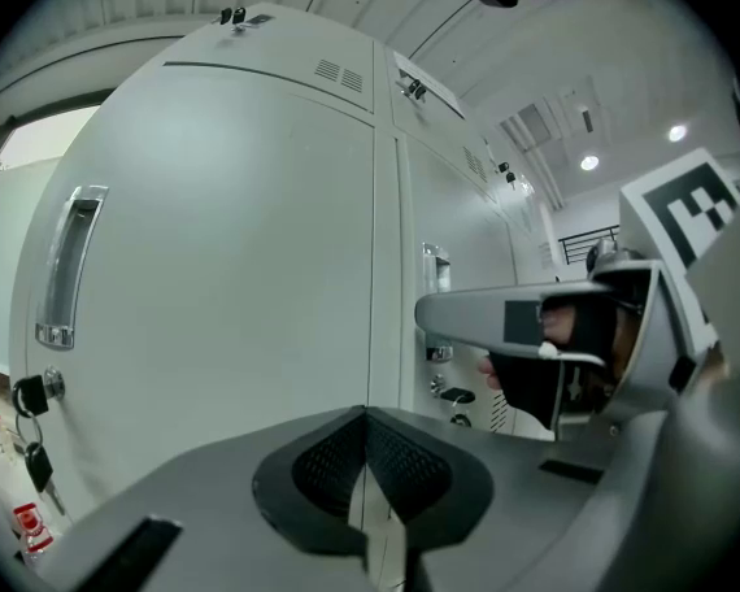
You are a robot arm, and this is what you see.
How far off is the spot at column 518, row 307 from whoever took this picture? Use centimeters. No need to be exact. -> 7
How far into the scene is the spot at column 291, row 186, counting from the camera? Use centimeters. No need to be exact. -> 13
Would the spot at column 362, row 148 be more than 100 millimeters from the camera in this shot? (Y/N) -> Y
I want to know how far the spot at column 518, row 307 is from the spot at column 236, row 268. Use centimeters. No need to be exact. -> 15
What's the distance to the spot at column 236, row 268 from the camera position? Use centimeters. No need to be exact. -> 11
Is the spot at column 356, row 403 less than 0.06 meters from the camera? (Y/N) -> N
